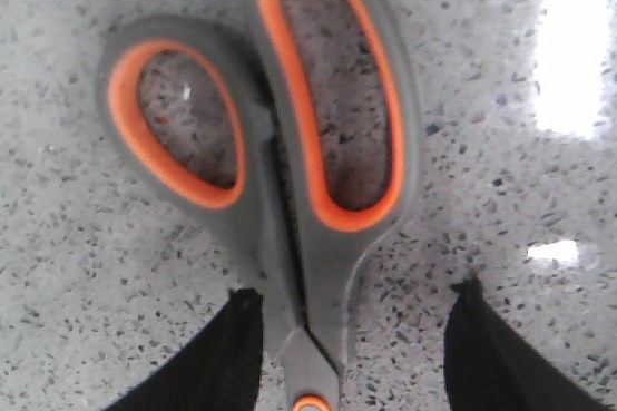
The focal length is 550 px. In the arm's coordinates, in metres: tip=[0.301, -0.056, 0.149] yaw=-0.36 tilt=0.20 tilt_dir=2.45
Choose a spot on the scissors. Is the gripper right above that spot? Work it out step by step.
Scissors: at (303, 264)
Going straight down, the gripper lands at: (377, 263)
Error right in the picture ≈ -0.018 m
Error up in the picture ≈ 0.003 m
Picture right, in the arm's axes = (cos(yaw), sin(yaw)) = (cos(-0.36), sin(-0.36)) = (0.936, -0.352)
Picture up, in the arm's axes = (-sin(yaw), cos(yaw)) = (0.352, 0.936)
Move = error right · picture right + error up · picture up = -0.018 · (0.936, -0.352) + 0.003 · (0.352, 0.936) = (-0.016, 0.009) m
New position = tip + move = (0.301, -0.056) + (-0.016, 0.009) = (0.285, -0.047) m
Length of the move = √((-0.016)² + 0.009²) = 0.018 m
Lined up (within 0.02 m)? 0.018 < 0.02, so yes
